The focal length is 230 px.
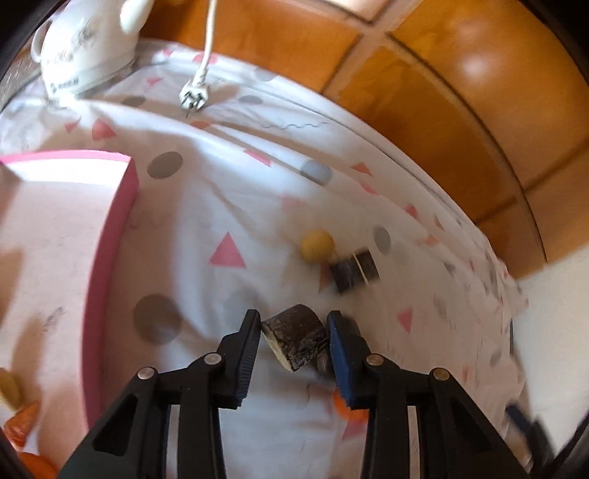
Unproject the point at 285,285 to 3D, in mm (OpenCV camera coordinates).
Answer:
(-5, 20, 161)

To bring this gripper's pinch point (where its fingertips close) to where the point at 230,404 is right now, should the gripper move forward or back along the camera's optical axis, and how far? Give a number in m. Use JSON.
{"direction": "back", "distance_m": 0.067}

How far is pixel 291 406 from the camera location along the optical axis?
127mm

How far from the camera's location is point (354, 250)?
0.203 metres

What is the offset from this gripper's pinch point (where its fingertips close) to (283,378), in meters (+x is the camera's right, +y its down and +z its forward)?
(-0.006, 0.045, 0.003)

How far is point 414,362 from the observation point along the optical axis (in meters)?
0.190

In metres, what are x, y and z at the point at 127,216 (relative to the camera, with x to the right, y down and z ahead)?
(-0.114, -0.028, 0.125)

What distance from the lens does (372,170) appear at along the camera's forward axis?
0.875ft

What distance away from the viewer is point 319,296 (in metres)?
0.171

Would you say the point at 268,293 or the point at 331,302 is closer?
the point at 268,293

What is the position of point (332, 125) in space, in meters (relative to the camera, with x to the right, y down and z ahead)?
(0.050, -0.167, 0.250)

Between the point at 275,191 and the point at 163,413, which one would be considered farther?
the point at 275,191

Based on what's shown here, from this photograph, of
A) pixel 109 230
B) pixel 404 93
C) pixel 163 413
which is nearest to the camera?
pixel 163 413

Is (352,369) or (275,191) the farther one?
(275,191)

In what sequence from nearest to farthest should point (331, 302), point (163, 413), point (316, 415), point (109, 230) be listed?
1. point (163, 413)
2. point (109, 230)
3. point (316, 415)
4. point (331, 302)

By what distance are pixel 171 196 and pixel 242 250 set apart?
67 mm

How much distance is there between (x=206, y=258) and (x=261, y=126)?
0.159 meters

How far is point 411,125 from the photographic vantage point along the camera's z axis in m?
0.254

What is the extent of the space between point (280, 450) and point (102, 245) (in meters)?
0.168

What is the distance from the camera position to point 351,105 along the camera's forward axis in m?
0.259

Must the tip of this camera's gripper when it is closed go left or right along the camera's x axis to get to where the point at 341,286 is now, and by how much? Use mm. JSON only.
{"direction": "right", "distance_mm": 37}

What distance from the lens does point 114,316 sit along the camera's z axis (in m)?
0.100

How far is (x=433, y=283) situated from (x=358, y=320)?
0.141 metres

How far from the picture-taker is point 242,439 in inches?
4.14

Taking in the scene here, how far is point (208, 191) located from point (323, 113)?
0.199 m

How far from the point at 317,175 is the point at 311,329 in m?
0.148

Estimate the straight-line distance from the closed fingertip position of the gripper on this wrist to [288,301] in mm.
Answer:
28
